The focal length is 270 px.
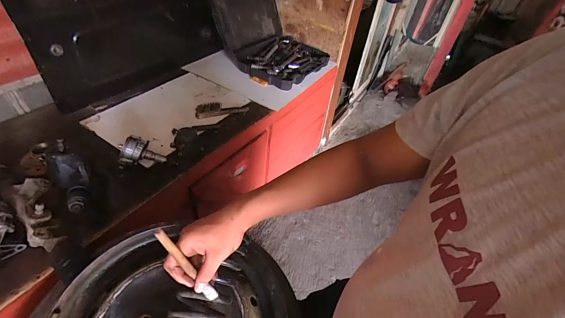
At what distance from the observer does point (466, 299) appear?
0.680ft

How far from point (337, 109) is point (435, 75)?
1053mm

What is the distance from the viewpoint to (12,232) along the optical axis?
0.626 m

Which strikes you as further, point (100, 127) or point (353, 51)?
point (353, 51)

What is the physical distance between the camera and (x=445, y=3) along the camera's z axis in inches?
79.01

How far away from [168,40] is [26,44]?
59.9 cm

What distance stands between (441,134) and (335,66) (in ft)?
4.364

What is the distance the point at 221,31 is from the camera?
4.341ft

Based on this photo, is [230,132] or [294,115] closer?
[230,132]

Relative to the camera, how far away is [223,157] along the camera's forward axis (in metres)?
1.013

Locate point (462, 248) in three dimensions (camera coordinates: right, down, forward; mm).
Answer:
(139, 69, 211)

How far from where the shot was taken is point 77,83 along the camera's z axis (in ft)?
3.174

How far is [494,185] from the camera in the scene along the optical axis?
0.658ft

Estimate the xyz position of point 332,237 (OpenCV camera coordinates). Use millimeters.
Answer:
(276, 432, 1515)

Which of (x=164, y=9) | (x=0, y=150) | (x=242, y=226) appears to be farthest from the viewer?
(x=164, y=9)

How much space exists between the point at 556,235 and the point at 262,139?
42.42 inches

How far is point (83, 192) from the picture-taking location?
2.161 feet

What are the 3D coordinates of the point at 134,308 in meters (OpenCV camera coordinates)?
(-0.254, 0.256, 0.471)

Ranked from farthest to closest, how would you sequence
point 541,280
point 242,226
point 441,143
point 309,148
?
point 309,148 → point 242,226 → point 441,143 → point 541,280

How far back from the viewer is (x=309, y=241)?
4.846ft

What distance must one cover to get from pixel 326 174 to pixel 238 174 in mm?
774

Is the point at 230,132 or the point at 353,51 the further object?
the point at 353,51

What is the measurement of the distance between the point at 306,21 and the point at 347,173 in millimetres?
1350
